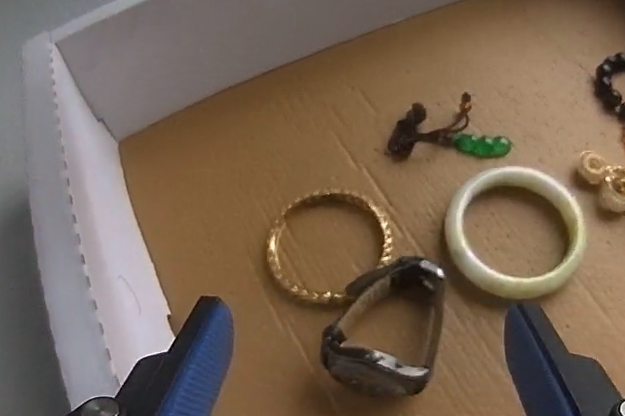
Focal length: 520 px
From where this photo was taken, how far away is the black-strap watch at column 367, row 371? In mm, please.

About 209 millimeters.

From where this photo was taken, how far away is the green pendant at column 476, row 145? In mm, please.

About 305 millimeters.

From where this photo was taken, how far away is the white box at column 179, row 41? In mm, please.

About 289 millimeters.

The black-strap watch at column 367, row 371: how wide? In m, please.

About 0.048 meters.

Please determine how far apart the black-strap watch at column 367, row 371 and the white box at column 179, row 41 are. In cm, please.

About 21.1 centimeters.

